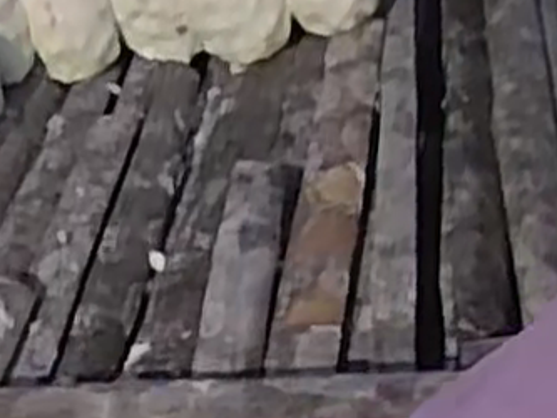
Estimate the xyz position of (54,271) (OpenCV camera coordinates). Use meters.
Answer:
(-0.146, 0.041, 0.788)

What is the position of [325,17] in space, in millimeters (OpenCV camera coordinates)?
(36, -150, 973)

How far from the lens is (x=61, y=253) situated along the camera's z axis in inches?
31.81

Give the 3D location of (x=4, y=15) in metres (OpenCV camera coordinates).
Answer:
(-0.222, -0.156, 0.988)

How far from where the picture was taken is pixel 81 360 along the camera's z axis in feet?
2.416

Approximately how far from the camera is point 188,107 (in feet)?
3.115

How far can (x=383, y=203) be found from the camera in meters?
0.832

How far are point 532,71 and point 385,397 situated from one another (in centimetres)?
37.9

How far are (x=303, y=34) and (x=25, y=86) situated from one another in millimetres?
229

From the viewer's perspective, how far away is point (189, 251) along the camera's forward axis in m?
0.817

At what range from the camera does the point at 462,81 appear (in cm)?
95.5

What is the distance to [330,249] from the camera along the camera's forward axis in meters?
0.782

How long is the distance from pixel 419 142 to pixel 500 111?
0.198 ft

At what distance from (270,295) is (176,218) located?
0.438 feet

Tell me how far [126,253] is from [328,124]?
7.11 inches

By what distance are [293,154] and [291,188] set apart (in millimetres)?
67

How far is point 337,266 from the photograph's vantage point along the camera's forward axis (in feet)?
2.527

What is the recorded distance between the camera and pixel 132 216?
85.3 centimetres
